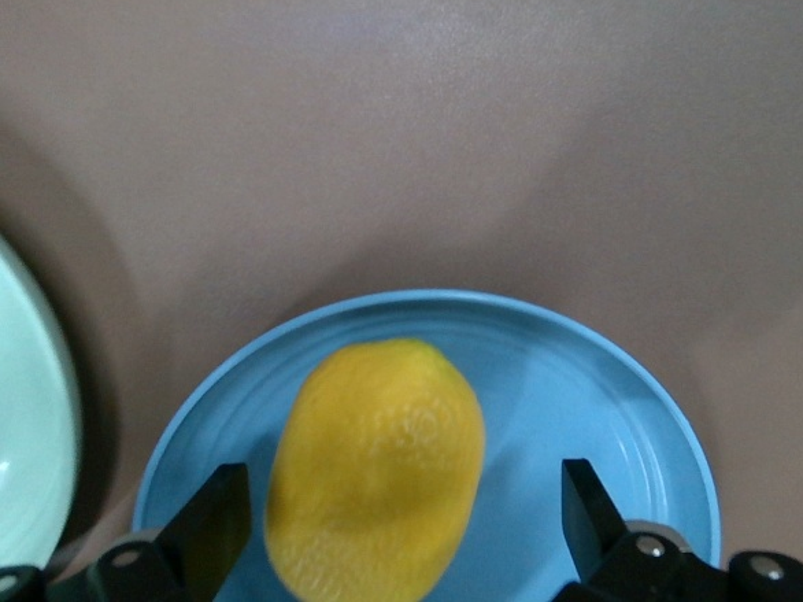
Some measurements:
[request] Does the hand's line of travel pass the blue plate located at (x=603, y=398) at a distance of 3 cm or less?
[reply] no
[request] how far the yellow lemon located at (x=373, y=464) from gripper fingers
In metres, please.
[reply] About 0.031 m from the yellow lemon located at (x=373, y=464).
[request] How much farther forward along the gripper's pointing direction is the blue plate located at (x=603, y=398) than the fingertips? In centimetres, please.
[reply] Looks like 2.2 cm.
